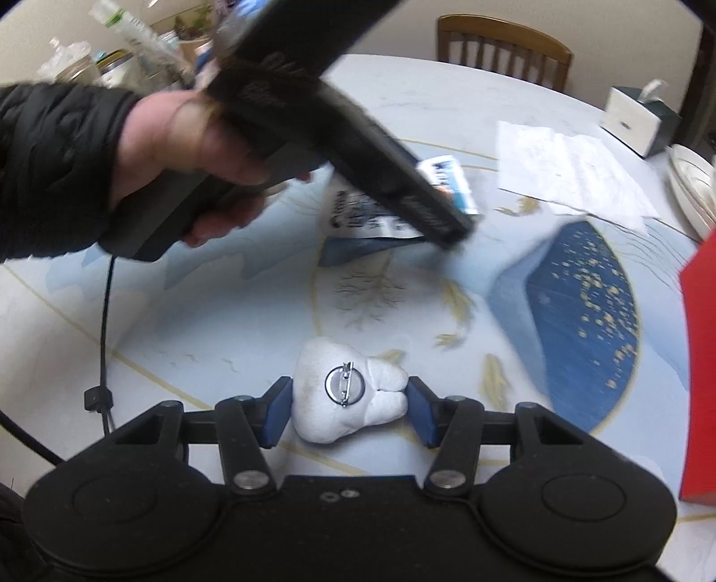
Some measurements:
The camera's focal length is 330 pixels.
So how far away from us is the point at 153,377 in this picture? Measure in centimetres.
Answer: 19.2 centimetres from the camera.
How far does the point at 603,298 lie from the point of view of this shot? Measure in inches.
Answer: The depth is 7.7 inches.
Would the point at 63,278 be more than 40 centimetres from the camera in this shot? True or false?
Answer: False
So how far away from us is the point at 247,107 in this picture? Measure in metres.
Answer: Around 0.097 metres.
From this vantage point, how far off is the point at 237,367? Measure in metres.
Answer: That's 0.193 metres.
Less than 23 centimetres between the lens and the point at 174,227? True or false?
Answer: True
